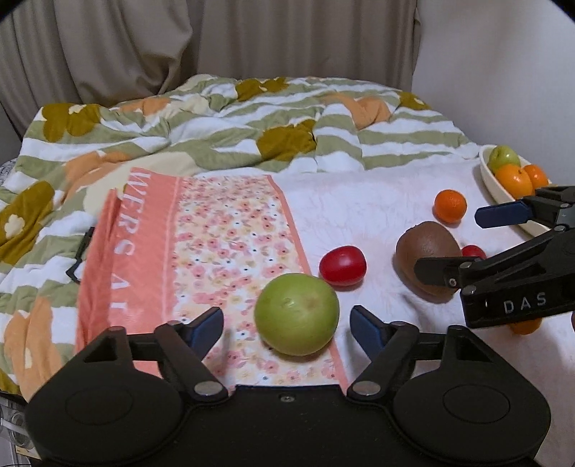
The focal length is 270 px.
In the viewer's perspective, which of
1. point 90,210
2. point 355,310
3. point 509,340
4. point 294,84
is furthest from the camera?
point 294,84

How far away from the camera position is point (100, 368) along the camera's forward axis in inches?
2.33

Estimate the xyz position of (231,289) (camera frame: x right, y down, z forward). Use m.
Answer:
(-0.043, 0.030, 0.199)

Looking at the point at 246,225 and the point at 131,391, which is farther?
the point at 246,225

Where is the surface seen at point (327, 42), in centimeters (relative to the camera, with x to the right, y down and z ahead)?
(19.8, -104.0, 102.8)

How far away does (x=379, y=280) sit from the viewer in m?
0.206

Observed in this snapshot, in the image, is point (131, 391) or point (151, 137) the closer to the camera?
point (131, 391)

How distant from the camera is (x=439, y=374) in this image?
0.061m

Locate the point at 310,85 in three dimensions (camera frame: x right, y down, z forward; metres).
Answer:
(0.094, -0.667, 0.932)

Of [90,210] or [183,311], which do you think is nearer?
[183,311]

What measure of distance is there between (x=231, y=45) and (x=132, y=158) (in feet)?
2.602

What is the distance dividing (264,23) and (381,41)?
0.627m

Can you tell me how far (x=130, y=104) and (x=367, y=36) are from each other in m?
1.190

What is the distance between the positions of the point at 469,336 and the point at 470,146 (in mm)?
905

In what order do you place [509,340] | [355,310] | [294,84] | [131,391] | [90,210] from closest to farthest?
[131,391] → [355,310] → [509,340] → [90,210] → [294,84]

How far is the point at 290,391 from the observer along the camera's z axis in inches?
2.48

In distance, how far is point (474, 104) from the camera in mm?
798

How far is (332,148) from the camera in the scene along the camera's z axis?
568mm

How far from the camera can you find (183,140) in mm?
684

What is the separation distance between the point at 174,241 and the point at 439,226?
229mm

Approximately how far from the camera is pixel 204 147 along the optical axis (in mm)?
620

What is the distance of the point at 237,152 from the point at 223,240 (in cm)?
45.8

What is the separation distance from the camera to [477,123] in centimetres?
82.2
